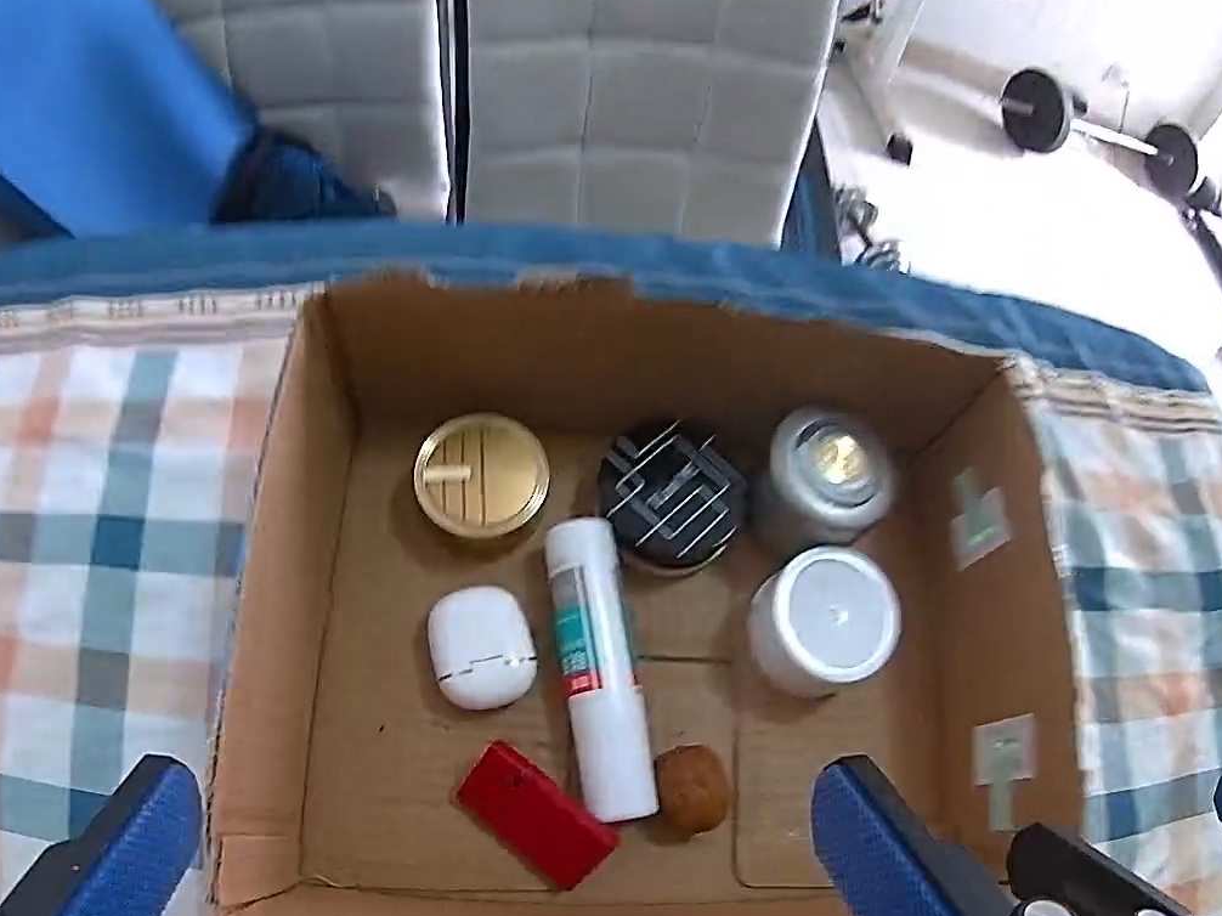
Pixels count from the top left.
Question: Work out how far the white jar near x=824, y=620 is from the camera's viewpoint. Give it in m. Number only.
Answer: 0.317

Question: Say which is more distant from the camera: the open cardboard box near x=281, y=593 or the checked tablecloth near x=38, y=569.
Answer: checked tablecloth

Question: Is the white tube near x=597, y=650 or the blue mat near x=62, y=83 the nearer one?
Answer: white tube

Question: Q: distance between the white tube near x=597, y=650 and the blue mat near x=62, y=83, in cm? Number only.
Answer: 67.4

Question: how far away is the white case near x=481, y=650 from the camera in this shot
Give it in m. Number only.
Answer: 0.322

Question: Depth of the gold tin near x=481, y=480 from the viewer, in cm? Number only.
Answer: 34.5

